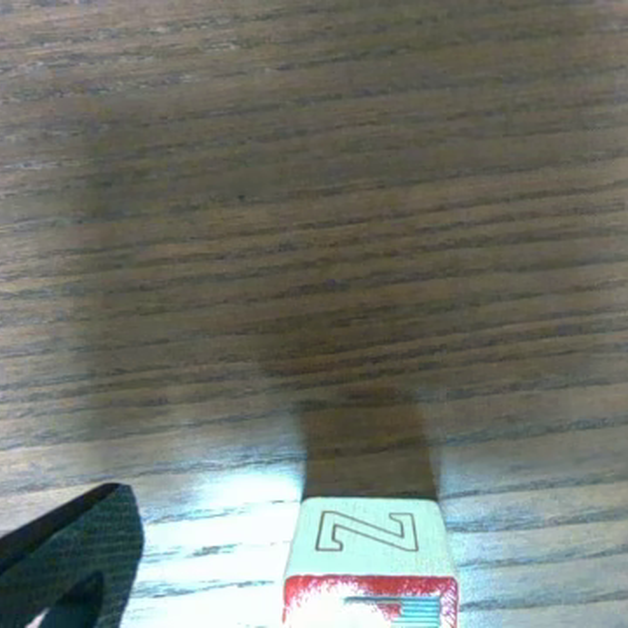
What's the left-right separation from the fingertips to the block? In m, please.
Answer:
Left 0.003 meters.
For this image, determine the depth of the block. In m, please.
Answer:
About 0.096 meters.
vertical distance from gripper axis to the block (end-effector frame)? In m, please.
Answer:
Down 0.008 meters.
